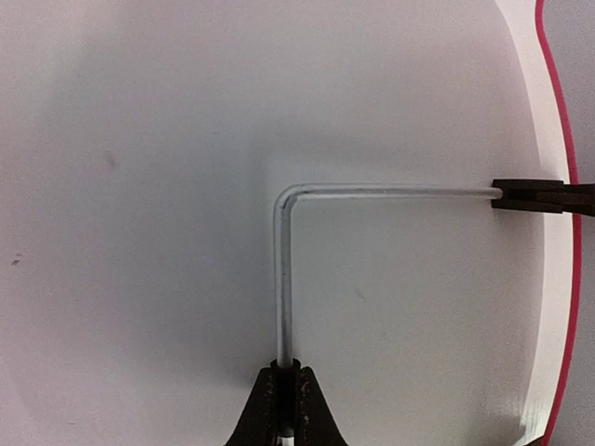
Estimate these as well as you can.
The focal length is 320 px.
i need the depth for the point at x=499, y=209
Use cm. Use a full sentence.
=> From the lens, the point at x=499, y=209 is about 12.3 cm away.
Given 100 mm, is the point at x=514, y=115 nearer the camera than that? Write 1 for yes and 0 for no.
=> 0
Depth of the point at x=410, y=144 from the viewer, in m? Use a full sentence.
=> The distance between the lens and the point at x=410, y=144 is 0.114 m.
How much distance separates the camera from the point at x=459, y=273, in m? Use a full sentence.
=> From the viewpoint of this photo, the point at x=459, y=273 is 0.116 m away.
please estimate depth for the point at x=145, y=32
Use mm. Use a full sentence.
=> The point at x=145, y=32 lies at roughly 93 mm from the camera.
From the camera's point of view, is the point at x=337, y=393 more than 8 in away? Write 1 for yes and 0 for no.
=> 0
